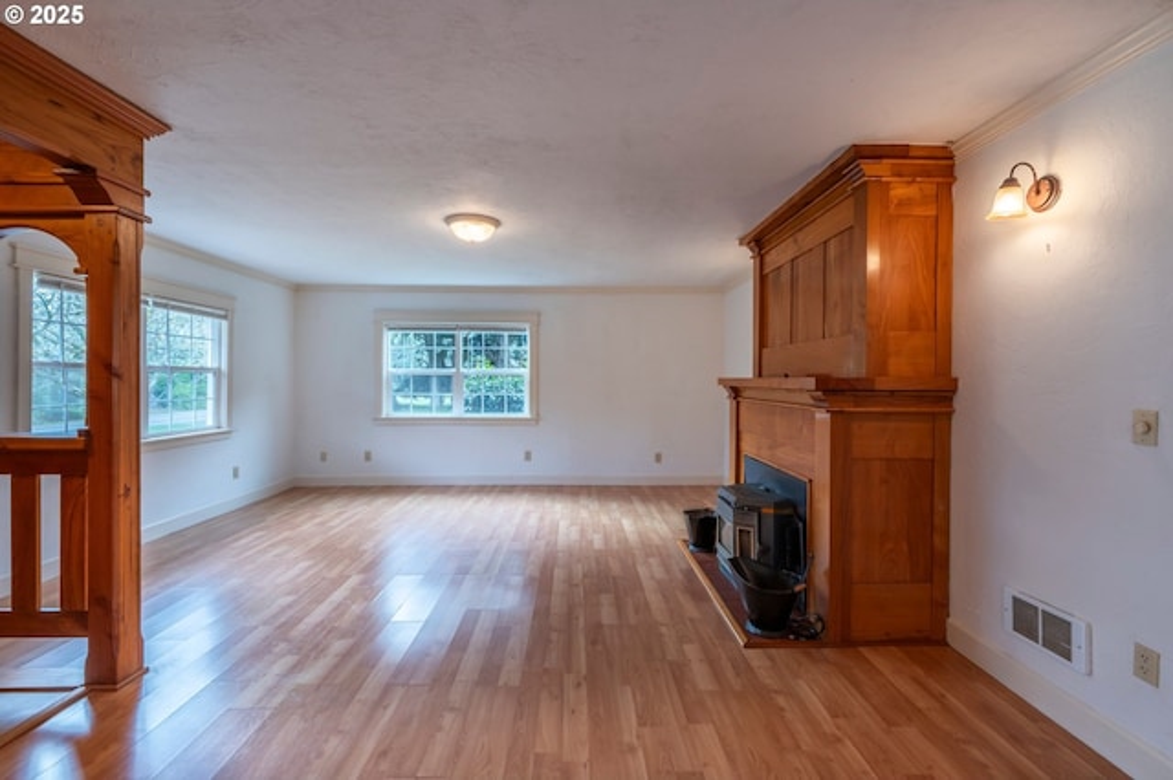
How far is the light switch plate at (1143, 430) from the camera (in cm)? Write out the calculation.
Opposite edges: (1145, 409), (1145, 446)
Actual size ≈ 11.5 cm
Size in the image = 446 - 409 = 37 px
Focal length ≈ 540 px
Distance = focal length * actual size / size in the image = 540 * 11.5 / 37 = 167.8 cm
